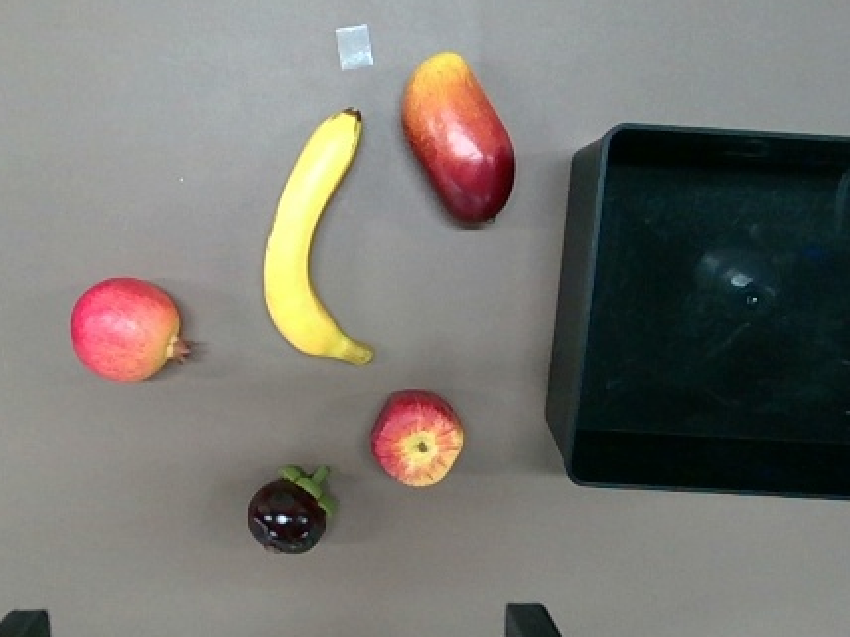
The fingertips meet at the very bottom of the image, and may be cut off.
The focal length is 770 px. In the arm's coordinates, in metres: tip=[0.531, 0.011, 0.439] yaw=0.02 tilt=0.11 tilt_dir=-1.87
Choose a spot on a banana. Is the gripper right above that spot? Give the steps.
Banana: at (306, 324)
Spot straight below the gripper: (339, 301)
Offset right in the image ≈ -0.024 m
Offset up in the image ≈ -0.012 m
Image right, in the arm's axes = (cos(yaw), sin(yaw)) = (cos(0.02), sin(0.02)) = (1.000, 0.020)
Image up, in the arm's axes = (-sin(yaw), cos(yaw)) = (-0.020, 1.000)
Move = offset right × image right + offset up × image up = -0.024 × (1.000, 0.020) + (-0.012) × (-0.020, 1.000) = (-0.024, -0.012) m
New position = tip + move = (0.531, 0.011) + (-0.024, -0.012) = (0.507, -0.001) m
Distance to move = √((-0.024)² + (-0.012)²) = 0.027 m
Lined up (within 0.02 m)? 0.027 ≥ 0.02, so no
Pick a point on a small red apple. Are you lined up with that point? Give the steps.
Small red apple: at (416, 439)
Spot straight below the gripper: (339, 301)
Offset right in the image ≈ 0.055 m
Offset up in the image ≈ -0.092 m
Image right, in the arm's axes = (cos(yaw), sin(yaw)) = (cos(0.02), sin(0.02)) = (1.000, 0.020)
Image up, in the arm's axes = (-sin(yaw), cos(yaw)) = (-0.020, 1.000)
Move = offset right × image right + offset up × image up = 0.055 × (1.000, 0.020) + (-0.092) × (-0.020, 1.000) = (0.057, -0.091) m
New position = tip + move = (0.531, 0.011) + (0.057, -0.091) = (0.588, -0.080) m
Distance to move = √(0.057² + (-0.091)²) = 0.107 m
Lined up (within 0.02 m)? 0.107 ≥ 0.02, so no
